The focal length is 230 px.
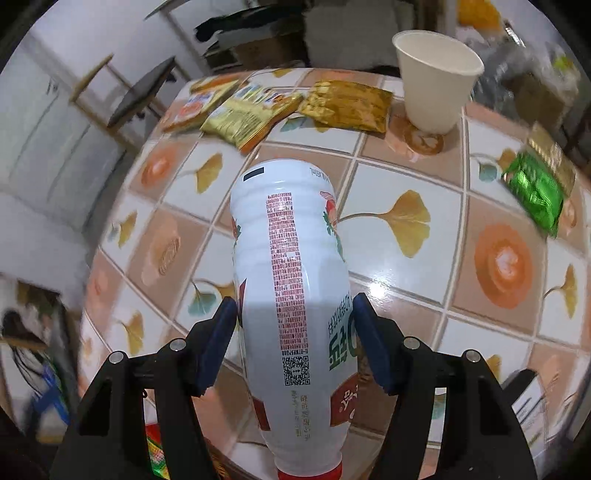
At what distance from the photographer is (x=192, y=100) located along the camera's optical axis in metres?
0.266

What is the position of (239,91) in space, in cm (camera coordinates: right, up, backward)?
(-6.6, 18.9, -23.1)

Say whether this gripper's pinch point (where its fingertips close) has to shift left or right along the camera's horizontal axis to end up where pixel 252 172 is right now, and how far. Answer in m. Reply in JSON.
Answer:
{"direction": "left", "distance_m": 0.023}

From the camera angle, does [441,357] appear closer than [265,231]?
Yes

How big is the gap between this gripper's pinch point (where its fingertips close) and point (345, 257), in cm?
5.2

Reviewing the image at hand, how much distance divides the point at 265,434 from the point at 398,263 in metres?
0.133

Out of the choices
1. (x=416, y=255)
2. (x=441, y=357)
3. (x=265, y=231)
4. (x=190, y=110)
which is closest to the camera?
(x=441, y=357)

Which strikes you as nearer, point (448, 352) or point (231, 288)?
point (448, 352)

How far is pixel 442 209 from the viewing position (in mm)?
145

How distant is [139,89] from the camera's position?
69.8cm

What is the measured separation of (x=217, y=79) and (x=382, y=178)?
31.5 centimetres

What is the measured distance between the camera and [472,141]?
0.498ft

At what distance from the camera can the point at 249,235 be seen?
0.110 meters

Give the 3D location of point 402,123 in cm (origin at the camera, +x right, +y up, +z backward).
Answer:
(10.5, 11.6, -17.8)

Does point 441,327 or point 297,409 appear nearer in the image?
point 297,409

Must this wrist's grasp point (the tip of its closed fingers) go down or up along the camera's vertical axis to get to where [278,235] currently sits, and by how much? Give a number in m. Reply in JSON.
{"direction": "up", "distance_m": 0.040}

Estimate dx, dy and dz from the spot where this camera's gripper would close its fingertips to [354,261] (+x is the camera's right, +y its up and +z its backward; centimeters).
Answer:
(4.1, 2.4, -2.4)

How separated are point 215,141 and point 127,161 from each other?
5.211 feet

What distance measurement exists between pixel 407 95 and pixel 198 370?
0.773 feet

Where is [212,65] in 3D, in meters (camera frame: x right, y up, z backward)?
(-0.593, 1.321, -1.215)

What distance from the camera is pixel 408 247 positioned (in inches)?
5.71

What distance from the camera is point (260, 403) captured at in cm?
8.6

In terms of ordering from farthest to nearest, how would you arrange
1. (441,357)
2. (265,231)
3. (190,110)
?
(190,110) > (265,231) > (441,357)

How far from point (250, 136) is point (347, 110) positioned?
0.098 metres

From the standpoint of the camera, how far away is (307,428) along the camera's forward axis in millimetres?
80

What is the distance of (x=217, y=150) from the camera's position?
231mm
